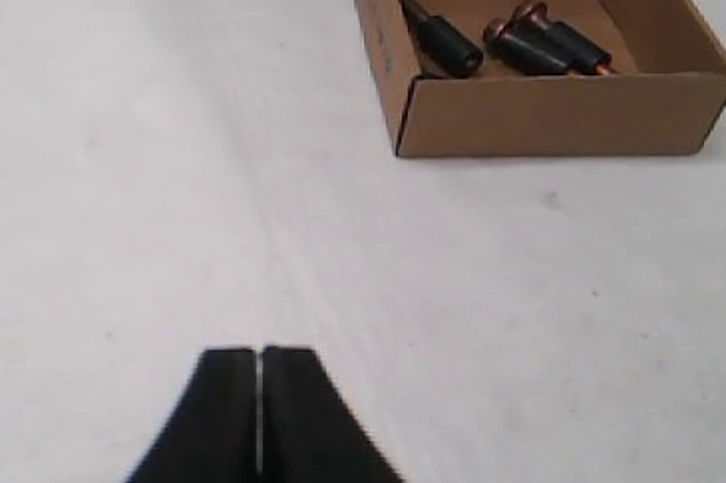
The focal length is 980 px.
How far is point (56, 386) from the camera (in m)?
0.36
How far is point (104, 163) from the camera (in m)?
0.44
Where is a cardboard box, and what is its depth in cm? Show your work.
Position in the image: (565, 116)
Endpoints: (363, 30), (713, 30)
Span in the image = 713 - 363 = 350 px
Actual span ~ 16.3 cm
Depth = focal length * actual span / span in the image = 980 * 16.3 / 350 = 45.6 cm
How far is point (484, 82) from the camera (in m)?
0.42
